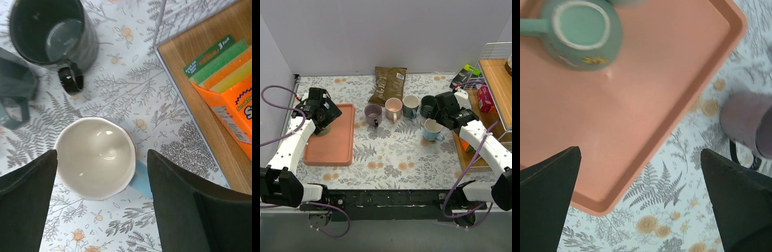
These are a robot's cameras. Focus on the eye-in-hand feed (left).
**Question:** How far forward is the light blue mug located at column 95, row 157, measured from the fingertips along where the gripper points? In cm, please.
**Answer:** About 8 centimeters

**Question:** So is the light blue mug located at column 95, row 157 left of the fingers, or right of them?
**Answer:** Left

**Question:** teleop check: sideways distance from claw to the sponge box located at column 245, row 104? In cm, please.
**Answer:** 14 centimeters to the right

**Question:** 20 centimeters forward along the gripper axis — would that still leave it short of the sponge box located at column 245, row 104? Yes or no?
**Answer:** No

